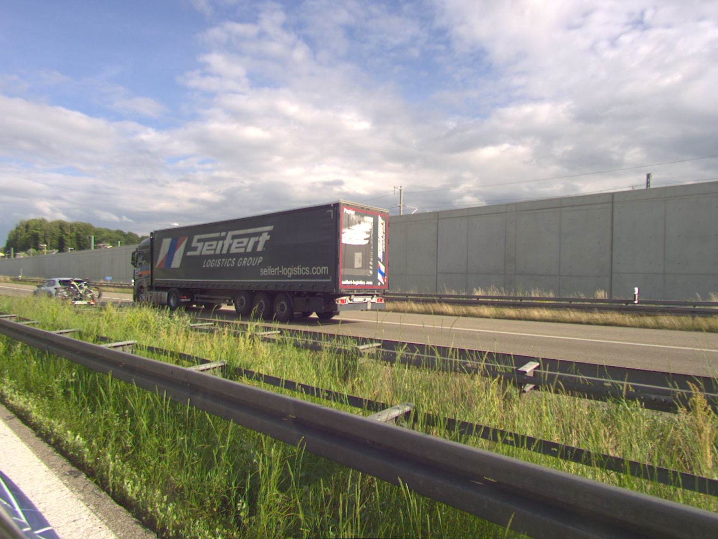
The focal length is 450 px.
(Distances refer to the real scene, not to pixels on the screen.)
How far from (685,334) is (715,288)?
8.44 meters

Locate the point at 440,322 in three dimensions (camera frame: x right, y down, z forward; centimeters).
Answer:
(310, 195, 1693)

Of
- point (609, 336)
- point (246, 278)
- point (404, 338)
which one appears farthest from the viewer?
point (246, 278)

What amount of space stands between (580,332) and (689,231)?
34.2ft

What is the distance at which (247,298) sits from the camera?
19497 millimetres

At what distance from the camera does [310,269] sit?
15.0m

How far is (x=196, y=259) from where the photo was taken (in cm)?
2022

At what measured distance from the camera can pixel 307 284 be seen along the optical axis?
15124 millimetres

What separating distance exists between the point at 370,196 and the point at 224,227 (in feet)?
26.2

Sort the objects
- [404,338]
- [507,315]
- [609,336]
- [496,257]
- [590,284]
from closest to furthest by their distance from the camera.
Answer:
[404,338] < [609,336] < [507,315] < [590,284] < [496,257]

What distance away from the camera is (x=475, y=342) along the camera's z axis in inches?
433

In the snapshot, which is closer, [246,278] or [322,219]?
[322,219]

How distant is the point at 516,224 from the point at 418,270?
13.5m

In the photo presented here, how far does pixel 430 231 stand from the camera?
47.2ft

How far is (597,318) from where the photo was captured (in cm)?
1658

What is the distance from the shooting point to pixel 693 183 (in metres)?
19.7

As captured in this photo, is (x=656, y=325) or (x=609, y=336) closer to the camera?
(x=609, y=336)

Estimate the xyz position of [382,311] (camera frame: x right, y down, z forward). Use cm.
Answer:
(79, 139, 1505)

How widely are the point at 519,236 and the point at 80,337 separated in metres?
22.9

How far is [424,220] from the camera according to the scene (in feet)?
46.2

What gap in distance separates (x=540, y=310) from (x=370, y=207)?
8987mm

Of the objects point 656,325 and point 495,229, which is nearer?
point 656,325

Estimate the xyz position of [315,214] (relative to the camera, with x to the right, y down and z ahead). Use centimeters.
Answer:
(-147, -180, 1497)
